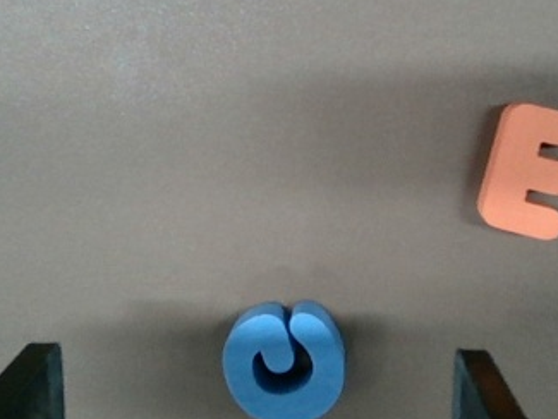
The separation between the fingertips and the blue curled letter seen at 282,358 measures 1.0 centimeters.
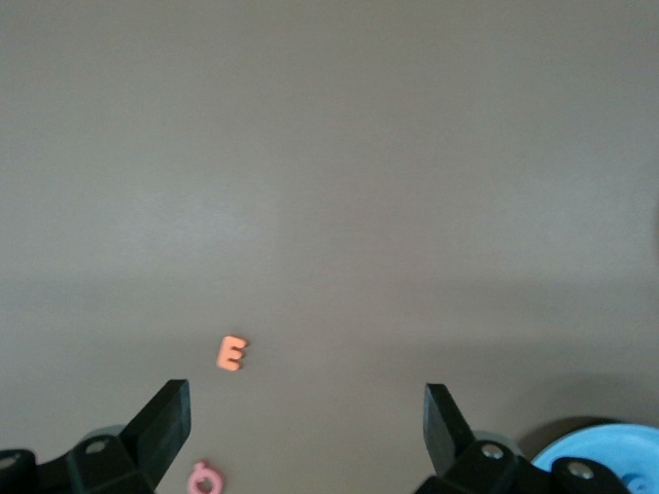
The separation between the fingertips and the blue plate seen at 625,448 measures 34.9 centimeters.
